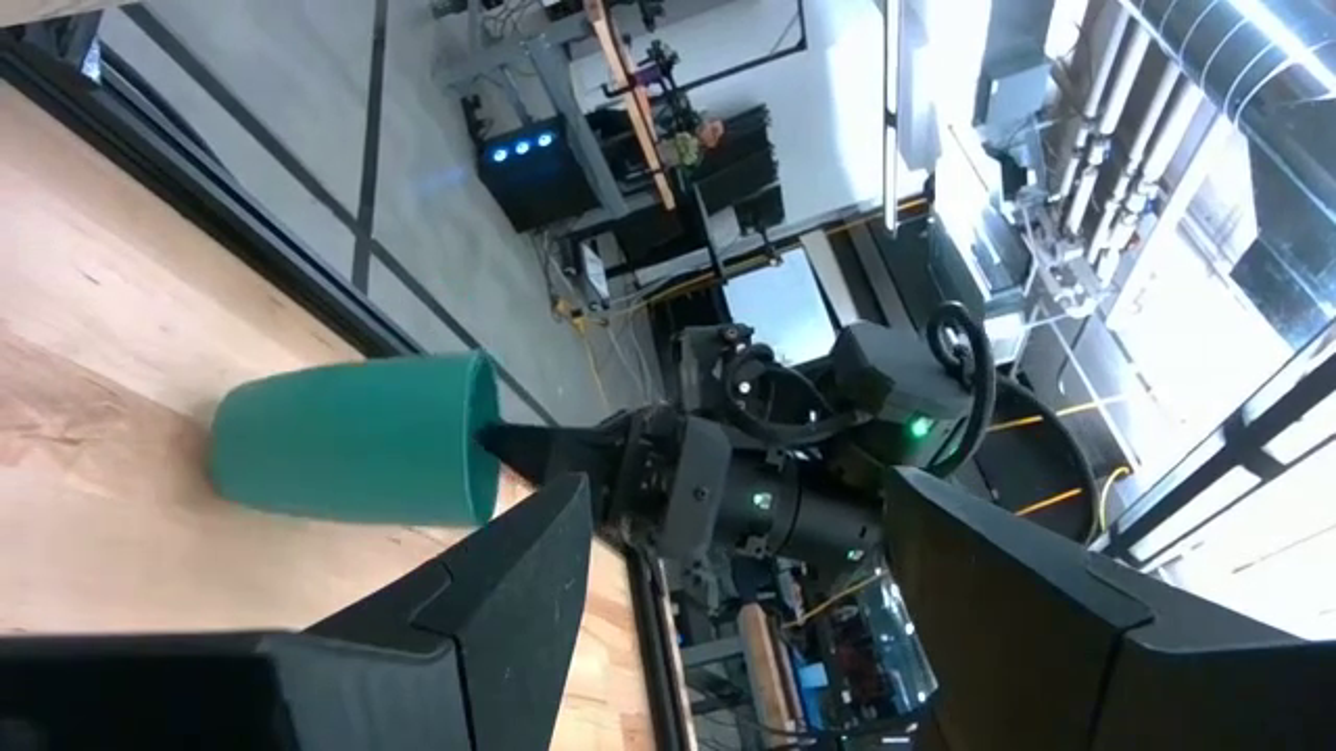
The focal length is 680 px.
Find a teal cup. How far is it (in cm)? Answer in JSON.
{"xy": [345, 445], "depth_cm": 26.1}
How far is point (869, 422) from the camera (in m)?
0.31
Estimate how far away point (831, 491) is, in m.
0.33
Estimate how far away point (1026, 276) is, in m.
4.60
